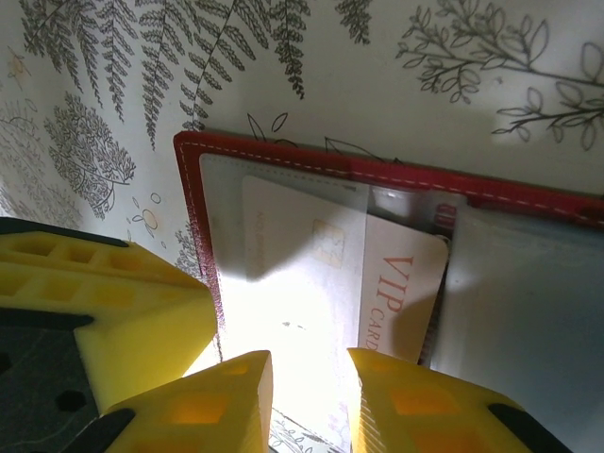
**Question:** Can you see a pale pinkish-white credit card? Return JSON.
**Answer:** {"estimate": true}

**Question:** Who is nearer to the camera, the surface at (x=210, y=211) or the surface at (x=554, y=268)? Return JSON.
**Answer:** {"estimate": "surface at (x=554, y=268)"}

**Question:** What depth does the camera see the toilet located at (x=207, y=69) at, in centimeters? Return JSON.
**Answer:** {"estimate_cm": null}

